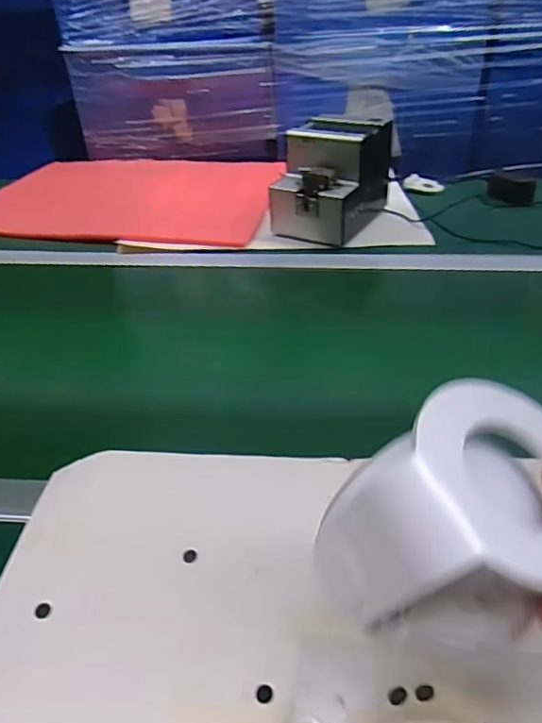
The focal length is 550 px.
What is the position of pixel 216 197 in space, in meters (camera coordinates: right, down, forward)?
(-0.103, -0.312, 1.043)

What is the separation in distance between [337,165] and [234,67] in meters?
0.434

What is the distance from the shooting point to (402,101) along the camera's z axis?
108.7 centimetres

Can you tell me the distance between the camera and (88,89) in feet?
3.679

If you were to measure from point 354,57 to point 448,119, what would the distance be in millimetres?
226

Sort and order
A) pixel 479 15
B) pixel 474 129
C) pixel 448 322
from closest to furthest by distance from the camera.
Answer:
pixel 479 15, pixel 474 129, pixel 448 322

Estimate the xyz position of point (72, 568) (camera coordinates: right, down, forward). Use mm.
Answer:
(-143, 149, 398)

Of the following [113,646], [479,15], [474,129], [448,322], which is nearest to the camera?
[113,646]

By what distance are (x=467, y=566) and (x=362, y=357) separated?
1.248m

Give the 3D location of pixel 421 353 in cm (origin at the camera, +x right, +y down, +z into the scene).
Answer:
(37.6, -2.0, 137.2)

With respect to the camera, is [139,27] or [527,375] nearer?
[139,27]

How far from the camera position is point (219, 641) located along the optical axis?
358mm

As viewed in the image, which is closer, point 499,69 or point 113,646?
point 113,646

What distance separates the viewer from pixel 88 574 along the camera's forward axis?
39.5 cm

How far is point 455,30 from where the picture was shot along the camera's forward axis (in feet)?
3.252

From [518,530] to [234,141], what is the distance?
3.584 feet

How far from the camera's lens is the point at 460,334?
1.301 metres

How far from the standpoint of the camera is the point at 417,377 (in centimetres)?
138.0

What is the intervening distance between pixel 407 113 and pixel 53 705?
111.9 centimetres

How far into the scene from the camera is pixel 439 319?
52.21 inches

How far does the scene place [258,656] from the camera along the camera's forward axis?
1.140 ft

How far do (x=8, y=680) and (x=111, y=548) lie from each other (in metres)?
0.100

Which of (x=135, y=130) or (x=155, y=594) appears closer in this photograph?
(x=155, y=594)
